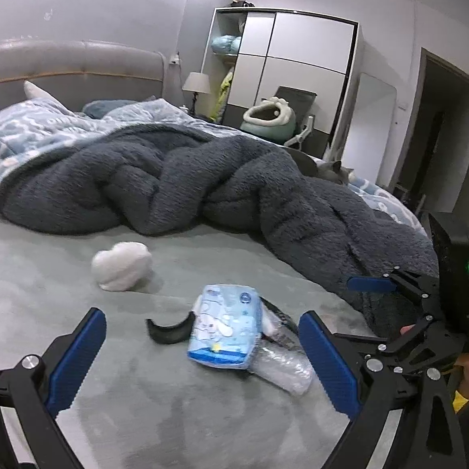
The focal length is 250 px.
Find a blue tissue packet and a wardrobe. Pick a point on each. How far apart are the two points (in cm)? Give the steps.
Blue tissue packet: at (226, 330), depth: about 21.1 cm
Wardrobe: at (298, 49), depth: about 156.6 cm
Difference across the image: about 197.7 cm
Depth difference = 156.6 - 21.1 = 135.5 cm
Total distance = sqrt(difference across the image^2 + depth difference^2) = sqrt(197.7^2 + 135.5^2) = 239.7 cm
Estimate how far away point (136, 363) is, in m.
0.204
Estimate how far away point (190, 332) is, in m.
0.242
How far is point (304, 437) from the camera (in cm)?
15.4
